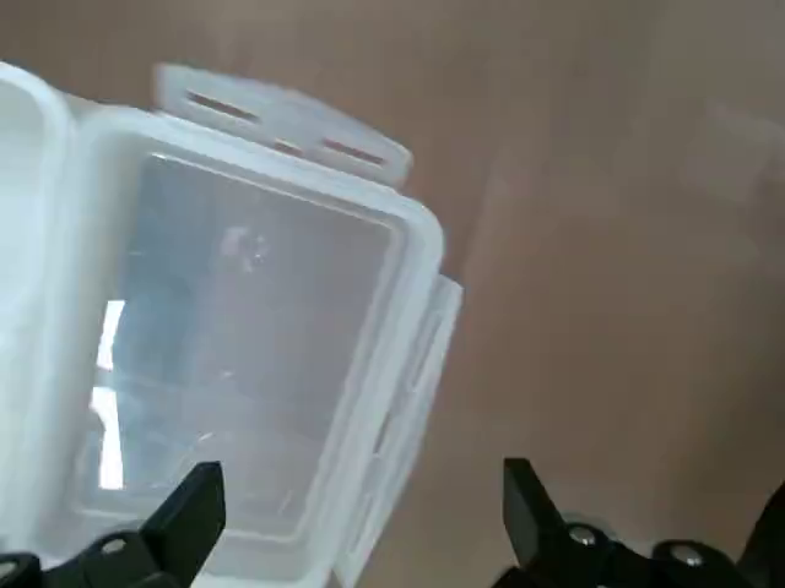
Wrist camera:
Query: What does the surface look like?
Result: Plain brown, like a wooden tabletop
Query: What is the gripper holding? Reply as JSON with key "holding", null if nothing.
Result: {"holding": null}
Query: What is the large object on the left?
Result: A clear plastic lid with locking flaps
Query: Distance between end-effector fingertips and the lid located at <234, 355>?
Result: Approx. 18.5 cm.
